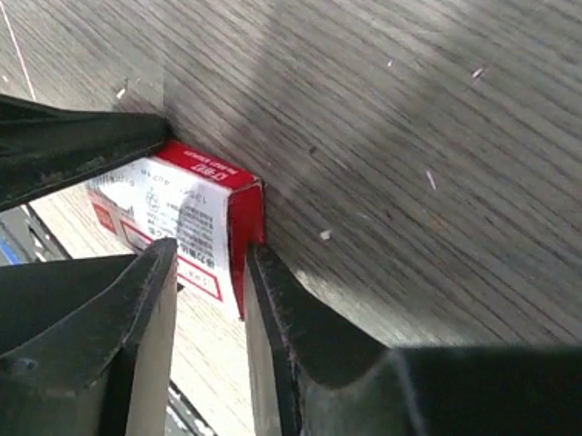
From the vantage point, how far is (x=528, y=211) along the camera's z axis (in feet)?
0.325

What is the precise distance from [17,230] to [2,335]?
176 mm

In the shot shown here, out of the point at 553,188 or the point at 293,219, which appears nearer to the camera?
the point at 553,188

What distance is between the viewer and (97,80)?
17.9 cm

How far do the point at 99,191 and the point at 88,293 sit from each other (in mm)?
32

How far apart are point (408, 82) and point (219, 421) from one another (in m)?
0.162

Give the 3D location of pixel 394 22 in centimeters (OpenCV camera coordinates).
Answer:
(1.7, -3.2, 10.0)

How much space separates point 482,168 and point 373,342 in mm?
35

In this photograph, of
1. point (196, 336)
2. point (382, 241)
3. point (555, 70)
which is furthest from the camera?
point (196, 336)

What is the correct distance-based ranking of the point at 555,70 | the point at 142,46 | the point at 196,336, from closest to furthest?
the point at 555,70 → the point at 142,46 → the point at 196,336

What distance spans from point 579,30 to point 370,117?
39 millimetres

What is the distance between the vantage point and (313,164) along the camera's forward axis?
128 mm

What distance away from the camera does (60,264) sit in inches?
7.14

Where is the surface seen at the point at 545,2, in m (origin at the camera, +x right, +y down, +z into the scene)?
(0.034, -0.029, 0.083)

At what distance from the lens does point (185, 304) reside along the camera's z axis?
0.659 ft

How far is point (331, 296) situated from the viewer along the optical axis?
14.4 cm

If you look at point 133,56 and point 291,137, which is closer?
point 291,137

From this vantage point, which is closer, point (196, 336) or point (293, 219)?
point (293, 219)

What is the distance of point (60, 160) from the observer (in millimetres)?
137

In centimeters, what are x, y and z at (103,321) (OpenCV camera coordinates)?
(-2.9, 1.6, 9.1)

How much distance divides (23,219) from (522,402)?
0.986 feet

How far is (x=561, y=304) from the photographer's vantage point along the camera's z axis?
10.3 cm

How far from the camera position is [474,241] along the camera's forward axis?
4.29 inches
